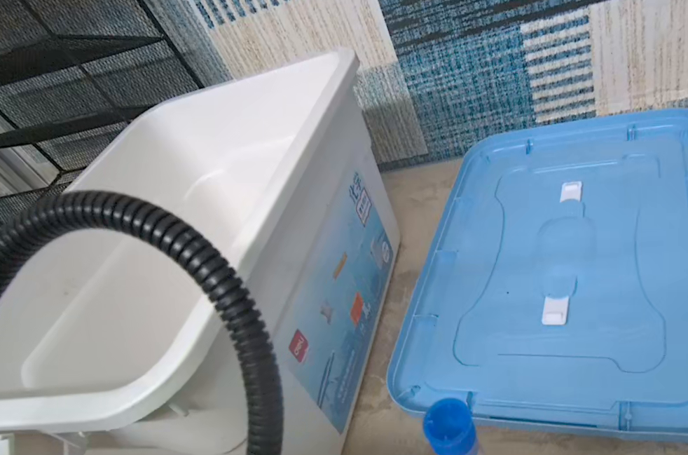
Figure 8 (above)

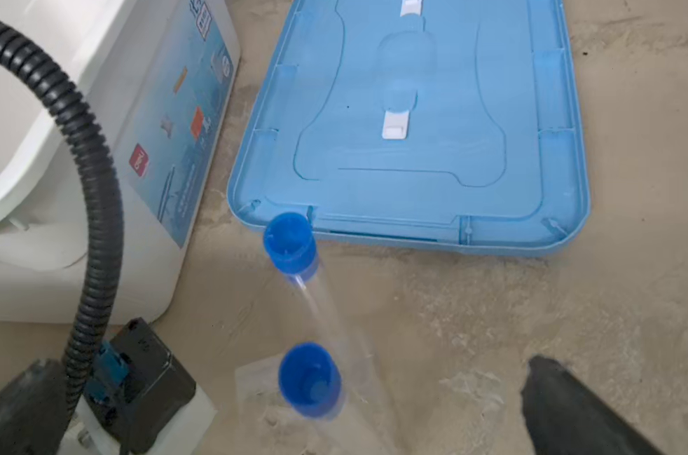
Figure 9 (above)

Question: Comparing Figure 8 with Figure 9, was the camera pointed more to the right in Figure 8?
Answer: no

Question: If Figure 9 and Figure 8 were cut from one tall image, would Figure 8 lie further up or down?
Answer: up

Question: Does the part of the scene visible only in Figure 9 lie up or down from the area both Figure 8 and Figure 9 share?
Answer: down

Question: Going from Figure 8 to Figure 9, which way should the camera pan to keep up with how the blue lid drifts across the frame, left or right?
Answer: left

